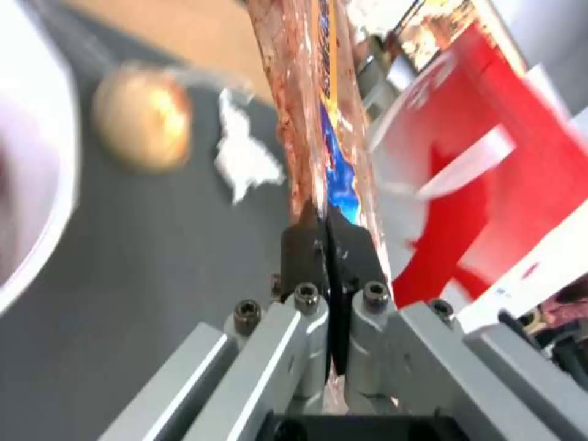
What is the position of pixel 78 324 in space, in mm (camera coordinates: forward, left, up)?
(216, 161, -59)

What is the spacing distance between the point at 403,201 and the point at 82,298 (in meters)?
0.35

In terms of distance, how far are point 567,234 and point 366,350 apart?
1.138ft

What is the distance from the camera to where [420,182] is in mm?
360

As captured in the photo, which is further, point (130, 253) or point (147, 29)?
point (147, 29)

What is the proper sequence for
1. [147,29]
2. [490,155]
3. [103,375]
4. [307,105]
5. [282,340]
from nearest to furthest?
[282,340], [307,105], [103,375], [490,155], [147,29]

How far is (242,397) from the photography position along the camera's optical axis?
2.50 inches

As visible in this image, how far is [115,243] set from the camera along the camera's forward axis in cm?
26.5

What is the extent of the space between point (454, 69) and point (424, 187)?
10.6 centimetres

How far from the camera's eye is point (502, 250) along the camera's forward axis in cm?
31.8

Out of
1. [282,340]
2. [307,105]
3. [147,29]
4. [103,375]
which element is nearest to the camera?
[282,340]

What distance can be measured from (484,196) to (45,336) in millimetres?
406

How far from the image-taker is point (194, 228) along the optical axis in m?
0.33

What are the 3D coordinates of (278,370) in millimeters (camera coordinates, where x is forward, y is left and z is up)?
(73, 4, -28)

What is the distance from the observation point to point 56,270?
8.86 inches

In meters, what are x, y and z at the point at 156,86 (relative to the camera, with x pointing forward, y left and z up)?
(0.329, 0.155, 0.114)

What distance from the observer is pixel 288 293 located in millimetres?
98

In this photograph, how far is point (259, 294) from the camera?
13.36 inches

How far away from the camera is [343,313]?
0.327 ft

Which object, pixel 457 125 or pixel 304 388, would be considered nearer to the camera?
pixel 304 388

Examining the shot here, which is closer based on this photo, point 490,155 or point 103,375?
point 103,375

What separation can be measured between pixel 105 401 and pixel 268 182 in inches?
11.97

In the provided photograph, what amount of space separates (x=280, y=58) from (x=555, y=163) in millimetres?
305
